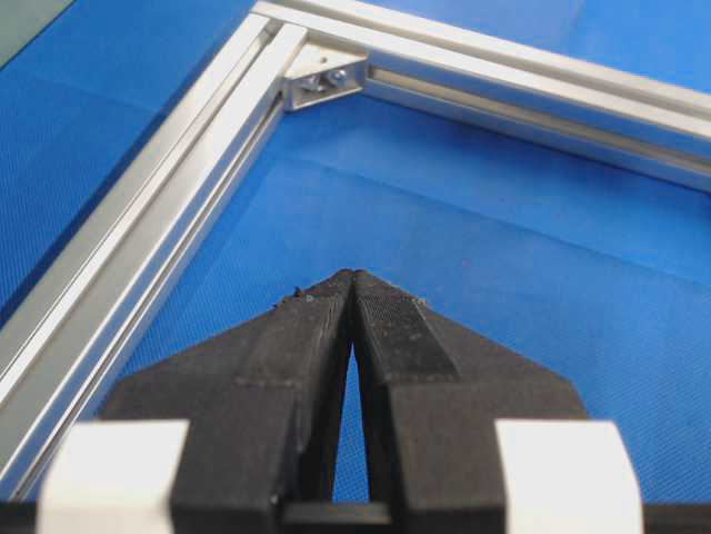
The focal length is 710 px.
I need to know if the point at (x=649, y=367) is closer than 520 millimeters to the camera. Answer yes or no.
Yes.
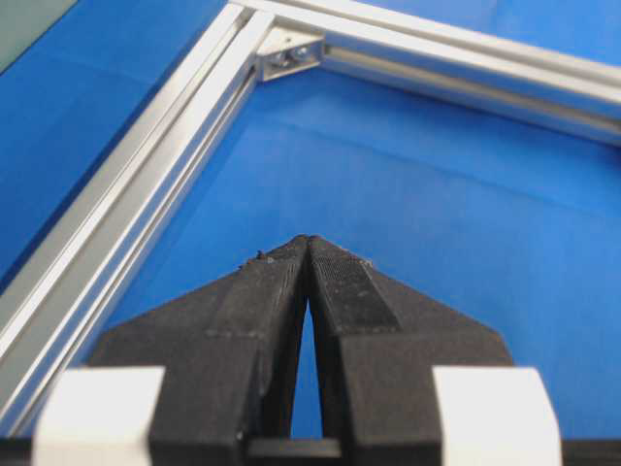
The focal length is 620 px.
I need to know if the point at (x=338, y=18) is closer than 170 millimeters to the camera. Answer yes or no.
No.
